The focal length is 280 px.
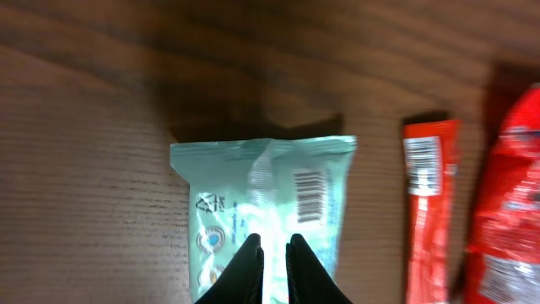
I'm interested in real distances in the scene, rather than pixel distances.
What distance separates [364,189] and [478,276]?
10.0 cm

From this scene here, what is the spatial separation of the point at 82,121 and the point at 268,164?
0.08m

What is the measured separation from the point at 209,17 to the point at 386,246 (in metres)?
0.16

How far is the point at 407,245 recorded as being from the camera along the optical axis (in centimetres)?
17.5

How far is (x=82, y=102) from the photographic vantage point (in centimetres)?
11.7

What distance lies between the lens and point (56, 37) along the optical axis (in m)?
0.11

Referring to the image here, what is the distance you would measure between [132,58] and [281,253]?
0.11 metres

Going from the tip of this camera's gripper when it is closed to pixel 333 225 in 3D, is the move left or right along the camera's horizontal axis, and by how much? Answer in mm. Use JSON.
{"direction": "right", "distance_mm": 31}

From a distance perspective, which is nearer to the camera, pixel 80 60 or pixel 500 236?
pixel 80 60

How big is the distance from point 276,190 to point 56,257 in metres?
0.11

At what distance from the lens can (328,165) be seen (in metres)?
0.13

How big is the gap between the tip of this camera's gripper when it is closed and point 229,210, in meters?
0.03

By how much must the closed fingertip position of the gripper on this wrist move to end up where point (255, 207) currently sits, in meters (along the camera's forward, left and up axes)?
(0.024, 0.006, 0.010)

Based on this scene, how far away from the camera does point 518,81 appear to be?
0.16 m

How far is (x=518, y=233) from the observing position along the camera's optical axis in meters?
0.16

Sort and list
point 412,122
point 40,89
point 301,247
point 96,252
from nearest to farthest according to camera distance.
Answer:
point 301,247
point 40,89
point 96,252
point 412,122

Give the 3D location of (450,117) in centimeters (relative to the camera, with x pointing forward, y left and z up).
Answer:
(16.0, -10.5, 2.0)

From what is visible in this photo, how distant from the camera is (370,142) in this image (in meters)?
0.15

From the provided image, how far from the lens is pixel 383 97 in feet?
0.48

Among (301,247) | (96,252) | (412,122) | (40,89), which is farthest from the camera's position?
(412,122)

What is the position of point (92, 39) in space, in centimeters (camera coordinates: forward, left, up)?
(11.3, 7.5, 4.7)

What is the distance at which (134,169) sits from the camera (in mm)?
128

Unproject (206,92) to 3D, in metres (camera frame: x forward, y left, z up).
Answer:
(0.127, 0.031, 0.028)

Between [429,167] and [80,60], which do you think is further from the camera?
[429,167]

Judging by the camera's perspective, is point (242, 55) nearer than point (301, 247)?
No

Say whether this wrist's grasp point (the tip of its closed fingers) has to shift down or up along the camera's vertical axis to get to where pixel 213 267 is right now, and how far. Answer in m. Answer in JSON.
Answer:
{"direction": "down", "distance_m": 0.019}

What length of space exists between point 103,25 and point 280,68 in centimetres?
7.8
